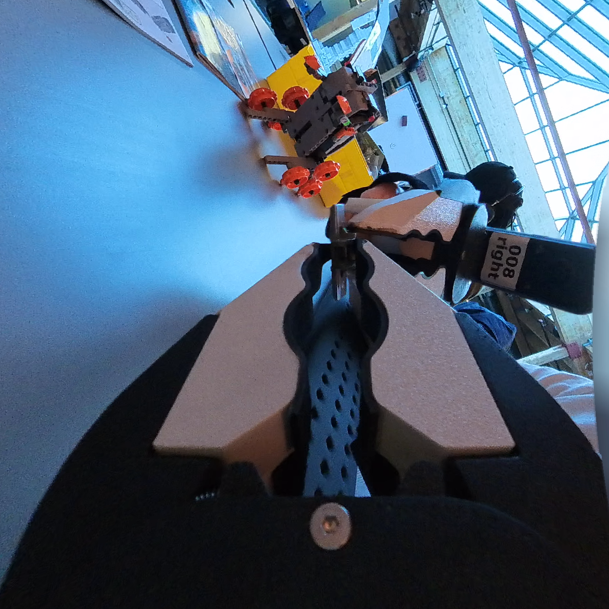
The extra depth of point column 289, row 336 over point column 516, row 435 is 1.1 inches.
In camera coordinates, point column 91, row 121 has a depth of 7.3 inches.
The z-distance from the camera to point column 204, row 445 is 2.7 inches.
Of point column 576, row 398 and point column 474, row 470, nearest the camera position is point column 474, row 470.
